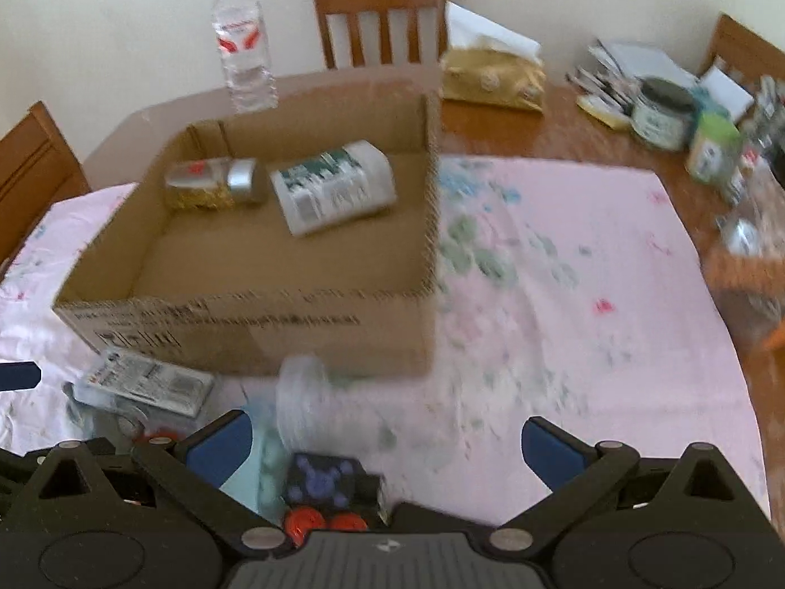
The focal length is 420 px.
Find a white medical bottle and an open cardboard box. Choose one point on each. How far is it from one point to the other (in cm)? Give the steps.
White medical bottle: at (334, 192), depth ≈ 28.9 cm
Open cardboard box: at (245, 322), depth ≈ 21.3 cm
Difference in the image plane ≈ 9.9 cm
Depth difference = 28.9 - 21.3 = 7.6 cm
Distance = √(difference in the image plane² + depth difference²) = √(9.9² + 7.6²) = 12.5 cm
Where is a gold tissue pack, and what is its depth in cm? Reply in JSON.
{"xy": [493, 79], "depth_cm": 43.7}
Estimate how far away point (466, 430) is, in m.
0.233
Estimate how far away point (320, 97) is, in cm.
52.6
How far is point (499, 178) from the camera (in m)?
0.370
